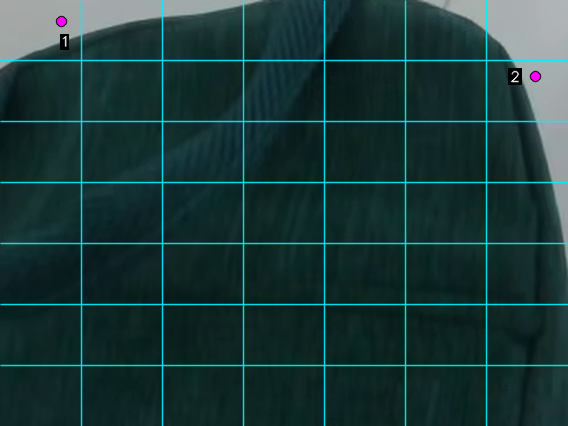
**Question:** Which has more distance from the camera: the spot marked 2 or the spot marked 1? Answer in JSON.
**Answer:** {"estimate": "spot marked 2"}

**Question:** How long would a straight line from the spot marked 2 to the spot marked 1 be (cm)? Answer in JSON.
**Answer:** {"estimate_cm": 42.0}

